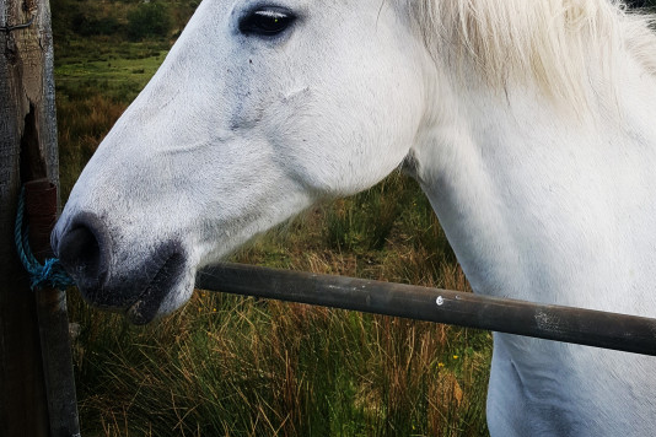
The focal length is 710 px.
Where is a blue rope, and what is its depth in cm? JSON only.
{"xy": [30, 260], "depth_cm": 84.1}
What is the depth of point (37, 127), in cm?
86.0
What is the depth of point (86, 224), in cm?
72.3
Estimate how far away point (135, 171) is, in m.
0.745
